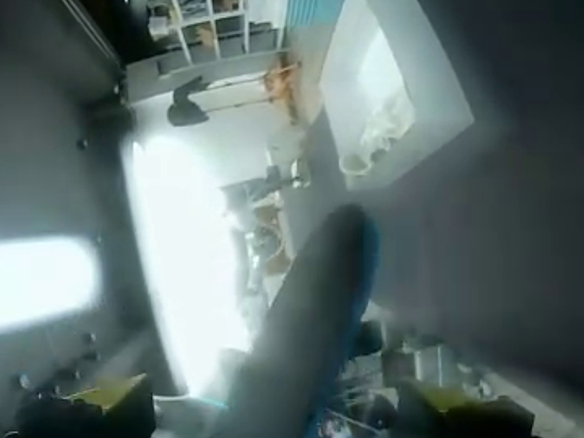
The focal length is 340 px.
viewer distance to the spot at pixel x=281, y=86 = 479.8 cm
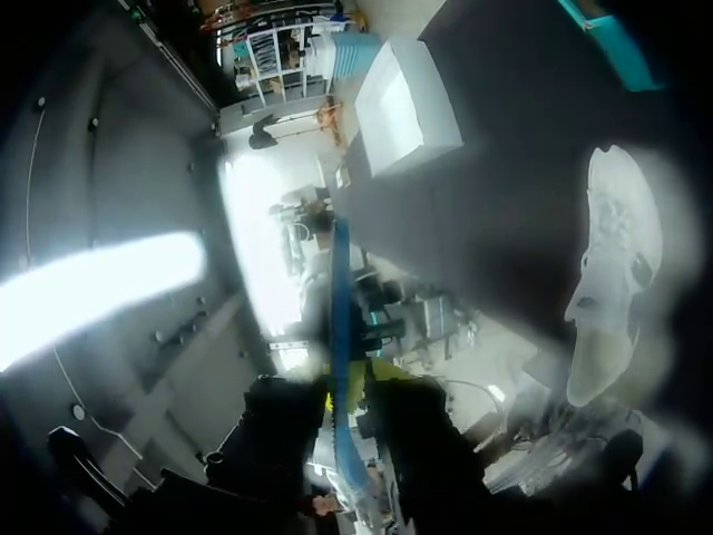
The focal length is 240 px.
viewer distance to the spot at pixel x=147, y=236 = 228.5 cm
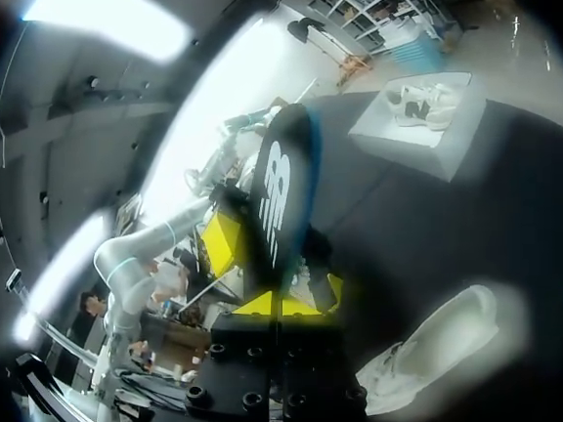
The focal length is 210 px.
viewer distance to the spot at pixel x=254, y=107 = 399.9 cm
